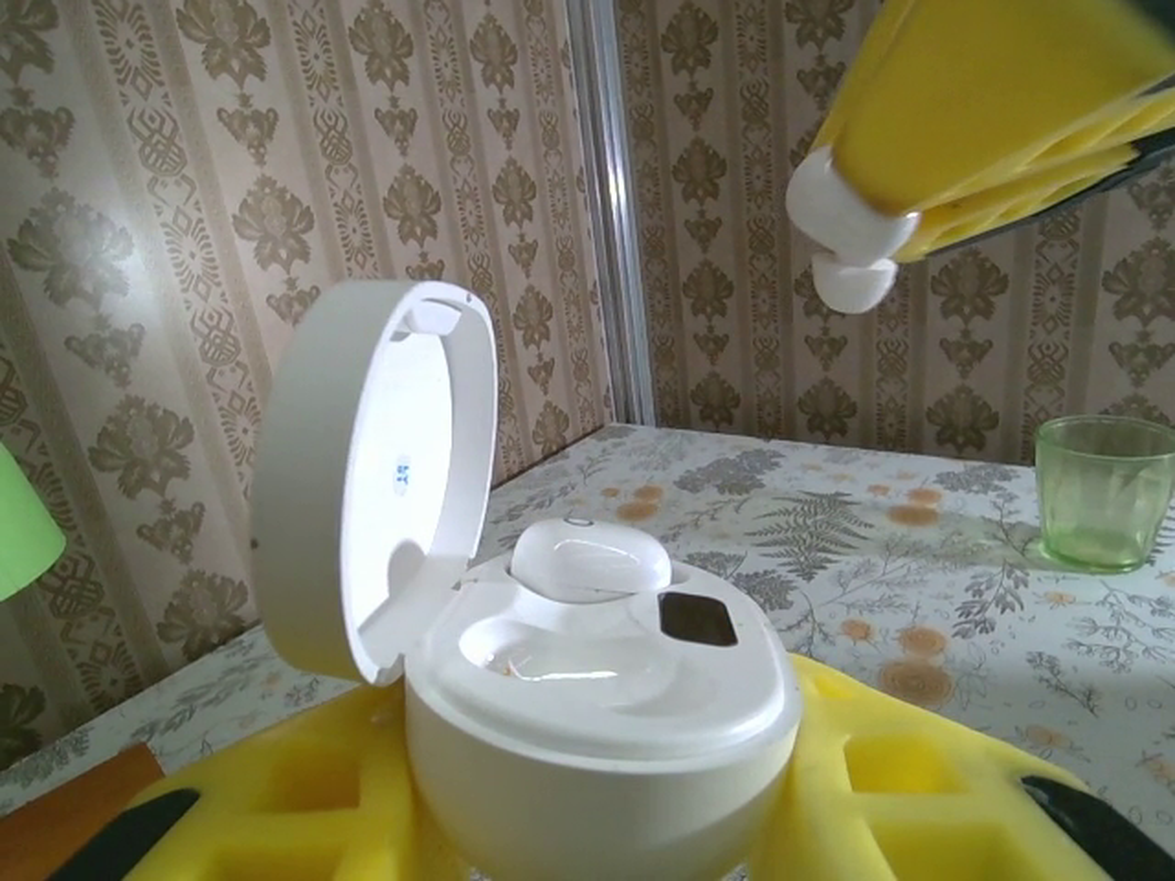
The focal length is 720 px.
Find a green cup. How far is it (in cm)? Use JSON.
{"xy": [1102, 487], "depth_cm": 46.0}
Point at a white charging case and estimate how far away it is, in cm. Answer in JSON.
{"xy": [606, 716], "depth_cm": 6.7}
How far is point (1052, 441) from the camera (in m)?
0.504
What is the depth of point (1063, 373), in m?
0.661
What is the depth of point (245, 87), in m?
0.530
